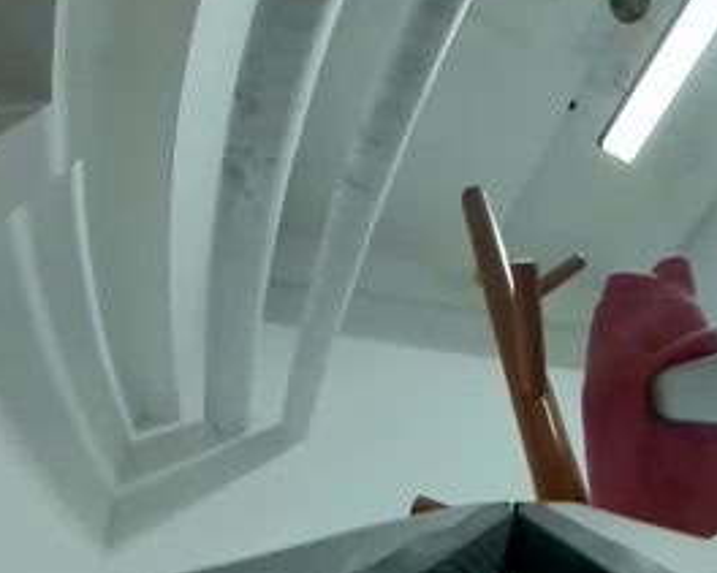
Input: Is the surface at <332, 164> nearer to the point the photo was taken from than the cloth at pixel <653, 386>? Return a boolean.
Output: false
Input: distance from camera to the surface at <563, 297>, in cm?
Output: 267.2cm
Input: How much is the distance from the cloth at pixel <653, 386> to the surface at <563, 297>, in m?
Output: 2.854m
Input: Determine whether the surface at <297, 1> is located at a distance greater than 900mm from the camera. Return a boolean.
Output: false
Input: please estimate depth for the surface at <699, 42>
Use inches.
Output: 44.4in
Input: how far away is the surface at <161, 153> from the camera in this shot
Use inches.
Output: 29.6in
